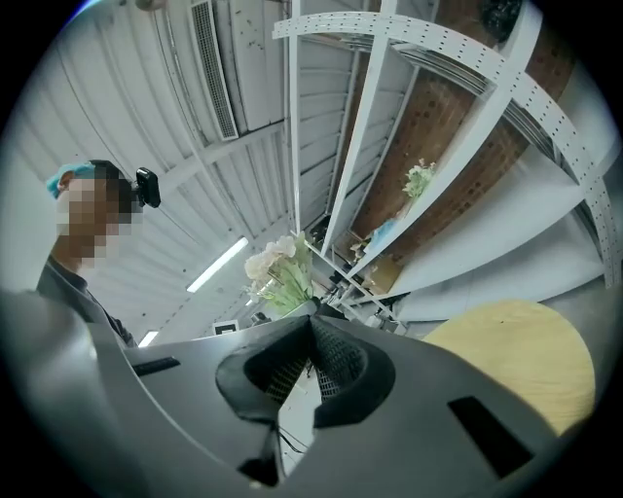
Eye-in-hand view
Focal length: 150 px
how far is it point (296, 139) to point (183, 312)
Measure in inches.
152.2

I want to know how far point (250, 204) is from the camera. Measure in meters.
2.357

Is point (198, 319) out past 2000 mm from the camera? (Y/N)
Y

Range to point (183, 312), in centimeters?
249.1

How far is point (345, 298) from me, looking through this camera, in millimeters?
3092

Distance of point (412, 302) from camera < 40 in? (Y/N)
N

